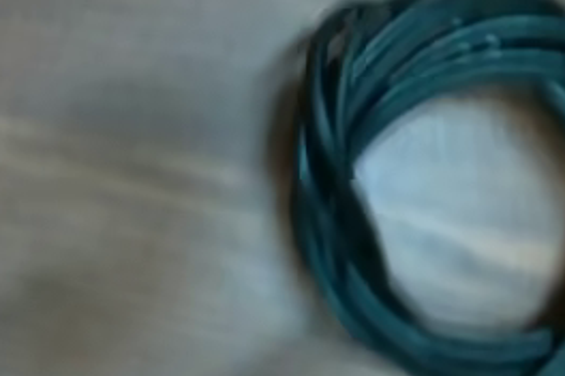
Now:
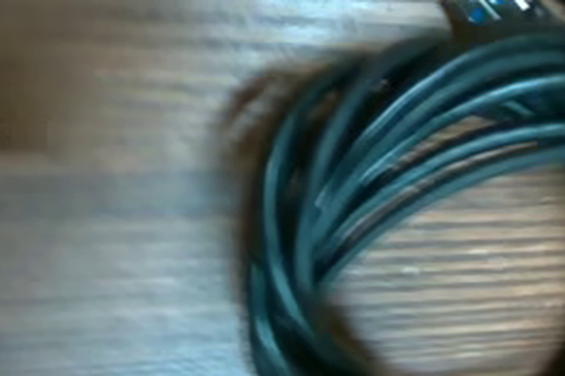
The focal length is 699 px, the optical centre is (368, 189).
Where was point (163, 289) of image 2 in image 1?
out of view
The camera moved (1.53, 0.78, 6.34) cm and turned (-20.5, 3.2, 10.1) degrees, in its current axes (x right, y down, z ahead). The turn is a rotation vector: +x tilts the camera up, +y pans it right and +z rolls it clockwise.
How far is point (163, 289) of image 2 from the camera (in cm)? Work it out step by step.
In image 1: out of view, so can't triangulate
Depth by eye ~ 14.6 cm
